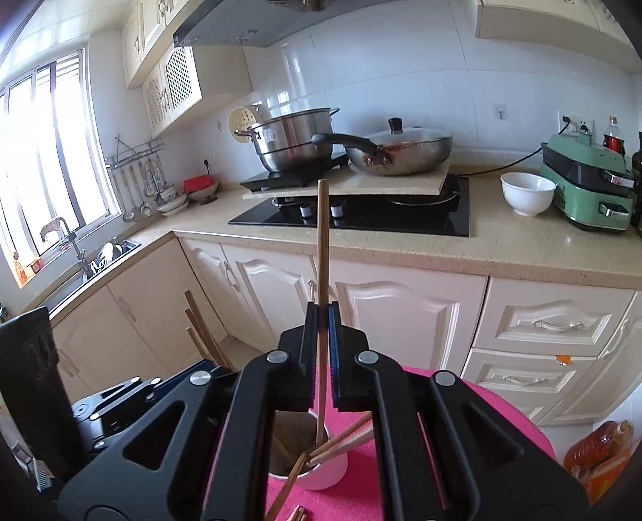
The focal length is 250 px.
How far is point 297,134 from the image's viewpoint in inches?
28.06

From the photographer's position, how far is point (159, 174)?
135.7 centimetres

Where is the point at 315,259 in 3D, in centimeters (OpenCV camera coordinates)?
(-1.6, 2.9, 60.5)

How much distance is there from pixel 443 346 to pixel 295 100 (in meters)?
1.140

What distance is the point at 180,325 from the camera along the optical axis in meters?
1.080

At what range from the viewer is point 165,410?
0.164 ft

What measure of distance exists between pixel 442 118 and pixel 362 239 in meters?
0.621

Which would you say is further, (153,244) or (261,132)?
(153,244)

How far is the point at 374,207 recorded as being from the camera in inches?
26.15

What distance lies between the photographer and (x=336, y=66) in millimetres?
830

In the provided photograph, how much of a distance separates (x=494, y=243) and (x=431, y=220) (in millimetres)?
165

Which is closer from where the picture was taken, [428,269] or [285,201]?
[428,269]

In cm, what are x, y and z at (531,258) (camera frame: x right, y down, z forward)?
(37.7, 2.1, 32.7)

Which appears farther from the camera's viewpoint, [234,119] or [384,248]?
[234,119]

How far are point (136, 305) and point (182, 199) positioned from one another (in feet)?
2.475

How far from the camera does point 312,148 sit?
29.68 inches

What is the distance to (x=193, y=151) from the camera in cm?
153.3
